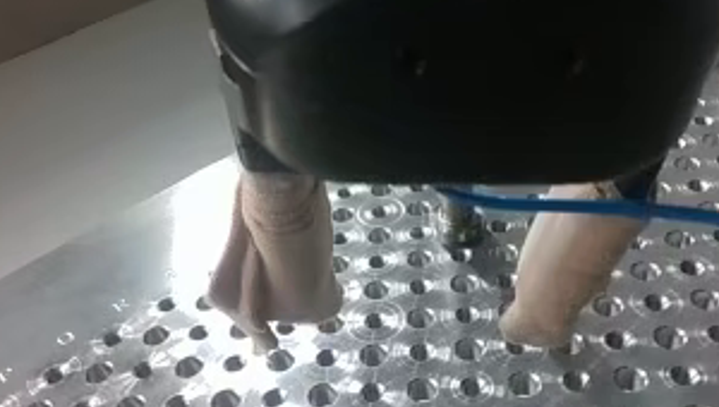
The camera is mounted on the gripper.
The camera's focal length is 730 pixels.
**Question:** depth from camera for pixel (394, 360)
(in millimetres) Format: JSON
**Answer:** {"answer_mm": 211}

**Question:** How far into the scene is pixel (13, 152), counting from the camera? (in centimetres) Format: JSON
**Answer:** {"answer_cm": 186.8}

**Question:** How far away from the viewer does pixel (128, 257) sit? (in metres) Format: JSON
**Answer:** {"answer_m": 0.269}

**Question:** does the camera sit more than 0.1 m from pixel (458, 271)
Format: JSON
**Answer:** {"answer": true}

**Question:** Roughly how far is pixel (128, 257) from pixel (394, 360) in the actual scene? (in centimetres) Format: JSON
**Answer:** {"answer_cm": 11.4}

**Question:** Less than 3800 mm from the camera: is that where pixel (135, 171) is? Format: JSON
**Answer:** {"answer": true}

